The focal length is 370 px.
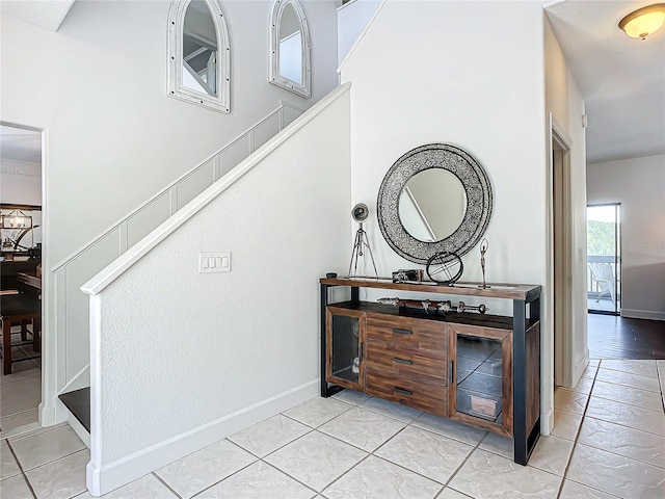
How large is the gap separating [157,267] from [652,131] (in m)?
5.99

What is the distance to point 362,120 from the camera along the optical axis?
3287mm

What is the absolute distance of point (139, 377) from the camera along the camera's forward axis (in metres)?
1.97

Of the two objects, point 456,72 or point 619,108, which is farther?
point 619,108

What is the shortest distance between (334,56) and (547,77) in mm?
3500

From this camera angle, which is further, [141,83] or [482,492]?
[141,83]

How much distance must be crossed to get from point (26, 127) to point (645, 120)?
610cm

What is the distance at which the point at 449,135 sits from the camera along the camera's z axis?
108 inches

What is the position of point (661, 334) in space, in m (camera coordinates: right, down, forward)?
(4.46, 1.15, 5.04)

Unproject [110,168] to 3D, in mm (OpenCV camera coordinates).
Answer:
(-1785, -648, 2988)

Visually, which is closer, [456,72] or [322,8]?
[456,72]

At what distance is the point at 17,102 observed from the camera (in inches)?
98.8

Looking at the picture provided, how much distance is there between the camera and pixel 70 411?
2502mm

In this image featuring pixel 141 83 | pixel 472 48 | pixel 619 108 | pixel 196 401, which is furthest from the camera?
pixel 619 108

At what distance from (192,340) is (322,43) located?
442cm

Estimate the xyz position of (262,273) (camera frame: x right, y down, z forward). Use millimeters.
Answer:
(-487, 169, 2576)

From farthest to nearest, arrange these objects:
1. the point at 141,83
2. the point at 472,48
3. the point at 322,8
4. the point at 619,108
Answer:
the point at 322,8
the point at 619,108
the point at 141,83
the point at 472,48

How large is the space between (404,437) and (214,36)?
3977mm

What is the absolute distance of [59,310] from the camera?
272cm

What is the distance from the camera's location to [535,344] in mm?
2232

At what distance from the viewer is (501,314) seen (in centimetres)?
254

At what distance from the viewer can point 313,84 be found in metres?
4.88

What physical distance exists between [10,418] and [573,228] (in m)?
4.59
